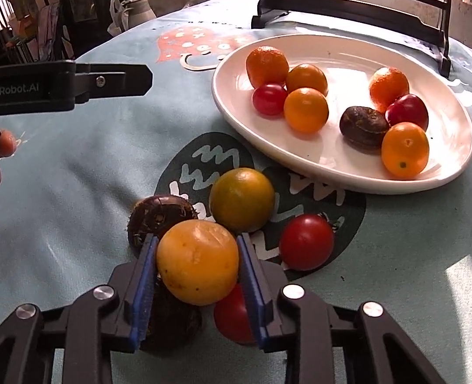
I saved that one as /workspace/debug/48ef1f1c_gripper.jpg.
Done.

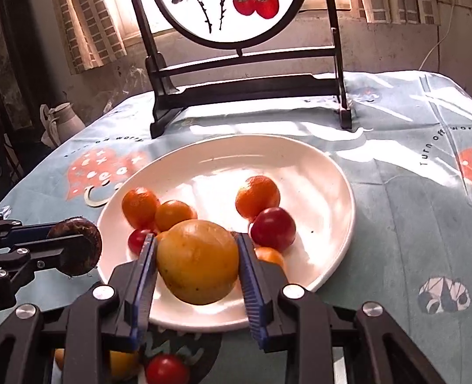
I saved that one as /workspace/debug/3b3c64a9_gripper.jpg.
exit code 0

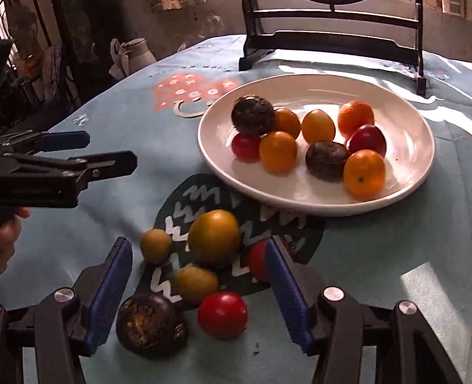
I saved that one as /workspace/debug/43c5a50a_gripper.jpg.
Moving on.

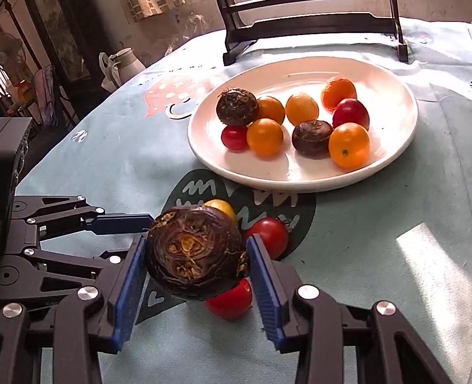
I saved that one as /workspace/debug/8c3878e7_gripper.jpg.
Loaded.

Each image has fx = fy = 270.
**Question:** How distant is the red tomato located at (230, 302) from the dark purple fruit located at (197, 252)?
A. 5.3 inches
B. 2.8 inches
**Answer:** B. 2.8 inches

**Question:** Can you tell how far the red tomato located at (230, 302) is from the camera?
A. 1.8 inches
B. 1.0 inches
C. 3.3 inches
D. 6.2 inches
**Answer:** D. 6.2 inches

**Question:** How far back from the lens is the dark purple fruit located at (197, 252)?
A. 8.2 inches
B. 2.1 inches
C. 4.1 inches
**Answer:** C. 4.1 inches

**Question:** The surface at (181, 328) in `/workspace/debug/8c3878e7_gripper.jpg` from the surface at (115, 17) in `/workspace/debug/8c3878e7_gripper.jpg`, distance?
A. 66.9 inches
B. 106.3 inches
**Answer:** A. 66.9 inches

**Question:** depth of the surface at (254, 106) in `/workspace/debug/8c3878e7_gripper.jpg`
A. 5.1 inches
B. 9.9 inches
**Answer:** B. 9.9 inches

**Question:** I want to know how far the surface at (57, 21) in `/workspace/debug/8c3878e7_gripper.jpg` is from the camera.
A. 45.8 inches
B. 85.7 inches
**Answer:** A. 45.8 inches

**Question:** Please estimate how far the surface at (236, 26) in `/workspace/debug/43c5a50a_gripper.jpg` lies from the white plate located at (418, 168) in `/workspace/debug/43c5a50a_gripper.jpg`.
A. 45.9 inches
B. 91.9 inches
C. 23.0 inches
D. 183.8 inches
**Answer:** A. 45.9 inches

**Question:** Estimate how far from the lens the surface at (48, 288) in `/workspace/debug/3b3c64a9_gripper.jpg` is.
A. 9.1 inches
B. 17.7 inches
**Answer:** A. 9.1 inches

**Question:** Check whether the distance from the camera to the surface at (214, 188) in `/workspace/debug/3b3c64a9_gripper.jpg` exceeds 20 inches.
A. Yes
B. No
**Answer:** B. No

